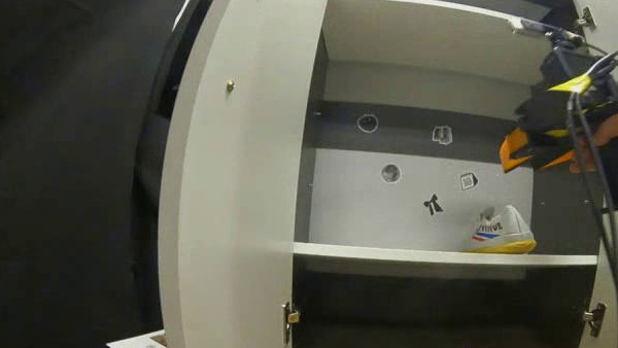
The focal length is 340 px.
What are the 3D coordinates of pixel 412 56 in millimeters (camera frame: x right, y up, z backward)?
(198, 284, -622)

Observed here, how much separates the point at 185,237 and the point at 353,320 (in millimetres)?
518

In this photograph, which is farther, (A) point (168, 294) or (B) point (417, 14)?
(B) point (417, 14)

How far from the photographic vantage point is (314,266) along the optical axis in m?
0.61

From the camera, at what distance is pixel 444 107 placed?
25.15 inches

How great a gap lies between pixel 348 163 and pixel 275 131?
343 millimetres

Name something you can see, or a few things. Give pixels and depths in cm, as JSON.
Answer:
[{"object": "shelf", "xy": [416, 254], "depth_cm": 36.5}]

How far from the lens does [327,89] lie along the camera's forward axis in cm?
67.8

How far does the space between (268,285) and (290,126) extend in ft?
0.68

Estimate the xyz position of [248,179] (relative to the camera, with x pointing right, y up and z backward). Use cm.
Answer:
(-5.0, -0.4, -26.9)

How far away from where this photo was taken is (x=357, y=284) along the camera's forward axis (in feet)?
1.96

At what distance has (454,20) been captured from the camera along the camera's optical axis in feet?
1.54

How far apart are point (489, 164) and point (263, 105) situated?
20.78 inches

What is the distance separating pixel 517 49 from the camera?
0.50 meters

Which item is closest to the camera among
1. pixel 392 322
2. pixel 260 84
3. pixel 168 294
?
pixel 168 294

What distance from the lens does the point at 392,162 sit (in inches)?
25.37

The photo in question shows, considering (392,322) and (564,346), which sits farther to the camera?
(392,322)

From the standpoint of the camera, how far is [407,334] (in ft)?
1.65
